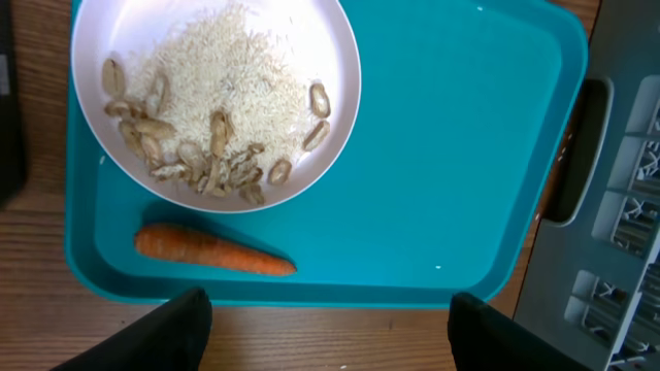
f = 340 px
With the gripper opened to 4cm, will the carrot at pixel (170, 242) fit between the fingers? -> yep
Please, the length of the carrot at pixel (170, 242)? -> about 11.8cm
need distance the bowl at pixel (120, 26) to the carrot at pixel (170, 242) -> about 14.6cm
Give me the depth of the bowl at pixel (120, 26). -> about 21.0cm
